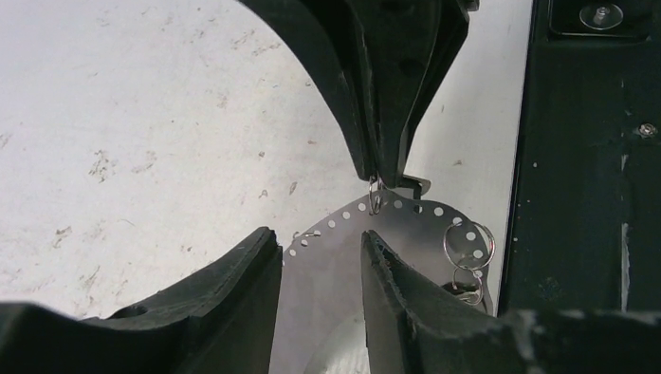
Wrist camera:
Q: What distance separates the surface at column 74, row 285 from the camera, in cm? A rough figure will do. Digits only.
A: 32
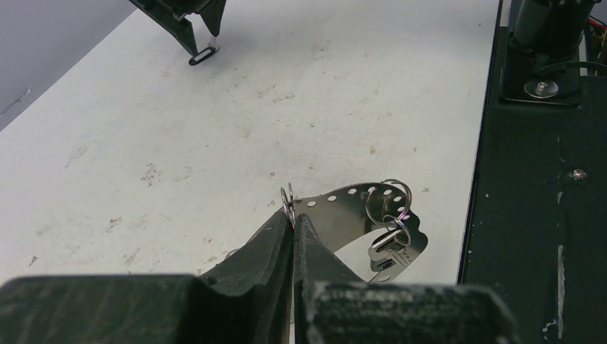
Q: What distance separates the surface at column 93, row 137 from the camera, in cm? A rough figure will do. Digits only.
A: 48
